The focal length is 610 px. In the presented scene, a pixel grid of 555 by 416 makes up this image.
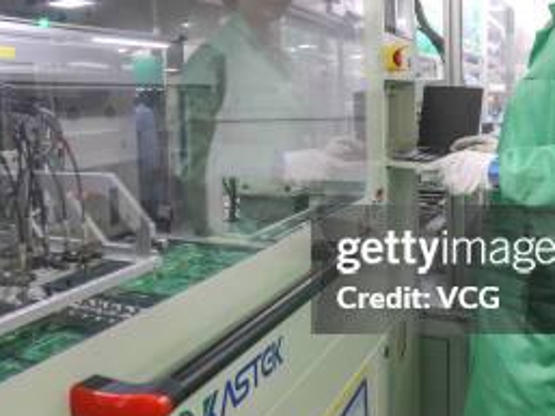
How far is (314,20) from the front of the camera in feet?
5.63

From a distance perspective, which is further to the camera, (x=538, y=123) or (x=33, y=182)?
(x=538, y=123)

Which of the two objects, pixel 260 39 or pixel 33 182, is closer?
pixel 33 182

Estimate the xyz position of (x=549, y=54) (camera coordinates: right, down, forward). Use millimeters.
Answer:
(601, -352, 1431)

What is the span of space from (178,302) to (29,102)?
458mm

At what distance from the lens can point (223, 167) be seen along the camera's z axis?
59.6 inches

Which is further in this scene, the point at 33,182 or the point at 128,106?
the point at 128,106

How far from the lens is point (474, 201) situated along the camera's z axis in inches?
88.1

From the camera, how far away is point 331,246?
1406 millimetres

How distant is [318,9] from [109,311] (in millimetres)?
1170

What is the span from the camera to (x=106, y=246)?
1020mm

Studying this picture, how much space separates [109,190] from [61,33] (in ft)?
1.08

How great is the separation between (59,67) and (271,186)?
2.10 ft

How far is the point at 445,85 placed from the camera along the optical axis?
2.24 m

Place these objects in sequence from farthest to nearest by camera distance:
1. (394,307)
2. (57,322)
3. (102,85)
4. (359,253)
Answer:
(394,307), (359,253), (102,85), (57,322)

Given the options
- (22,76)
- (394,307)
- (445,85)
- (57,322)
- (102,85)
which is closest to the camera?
(57,322)

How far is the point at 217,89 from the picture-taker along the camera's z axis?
1.53 meters

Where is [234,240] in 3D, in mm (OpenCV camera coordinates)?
(-94, 61, 1267)

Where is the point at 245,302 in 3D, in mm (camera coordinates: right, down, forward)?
(-61, 156, 1068)

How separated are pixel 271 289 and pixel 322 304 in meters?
0.23

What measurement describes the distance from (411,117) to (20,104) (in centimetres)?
132

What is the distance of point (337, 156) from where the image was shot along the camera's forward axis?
5.55 feet

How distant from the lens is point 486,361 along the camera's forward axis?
156cm
